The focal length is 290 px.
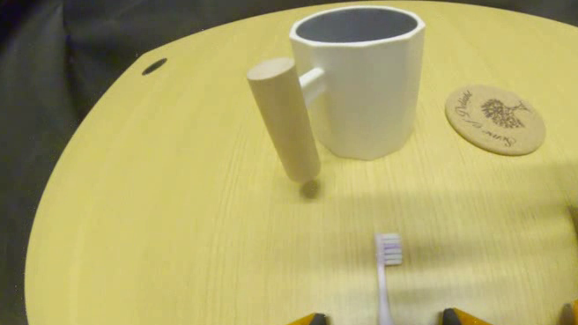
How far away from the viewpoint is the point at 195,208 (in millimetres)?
217

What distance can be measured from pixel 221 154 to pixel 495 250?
22.9 cm

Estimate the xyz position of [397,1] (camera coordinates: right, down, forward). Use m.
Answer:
(0.177, -0.375, 0.447)

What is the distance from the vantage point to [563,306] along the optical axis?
8.4 centimetres

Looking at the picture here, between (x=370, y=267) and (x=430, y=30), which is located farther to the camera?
(x=430, y=30)

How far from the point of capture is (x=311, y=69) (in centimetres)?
15.3

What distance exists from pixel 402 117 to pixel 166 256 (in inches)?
8.08

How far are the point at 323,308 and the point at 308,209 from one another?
0.07 m

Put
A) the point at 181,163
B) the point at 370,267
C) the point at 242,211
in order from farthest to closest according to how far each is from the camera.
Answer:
1. the point at 181,163
2. the point at 242,211
3. the point at 370,267

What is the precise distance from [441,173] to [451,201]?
0.083 ft

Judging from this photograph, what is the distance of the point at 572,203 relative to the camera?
12.3cm

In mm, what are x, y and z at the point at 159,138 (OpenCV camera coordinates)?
(-155, -36, 306)

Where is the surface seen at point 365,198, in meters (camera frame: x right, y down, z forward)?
(0.050, 0.027, 0.178)

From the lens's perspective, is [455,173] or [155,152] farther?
[155,152]

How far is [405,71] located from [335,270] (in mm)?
137

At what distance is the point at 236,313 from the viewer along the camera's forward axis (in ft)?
0.49

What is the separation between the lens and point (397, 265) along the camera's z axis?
14.2cm

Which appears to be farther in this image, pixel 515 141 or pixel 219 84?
pixel 219 84

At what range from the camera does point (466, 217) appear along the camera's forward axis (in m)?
0.15

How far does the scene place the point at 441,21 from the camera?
0.35 m

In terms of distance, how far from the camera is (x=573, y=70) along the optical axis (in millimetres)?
218

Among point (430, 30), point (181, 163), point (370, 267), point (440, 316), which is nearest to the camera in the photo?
point (440, 316)

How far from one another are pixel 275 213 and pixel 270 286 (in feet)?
0.18
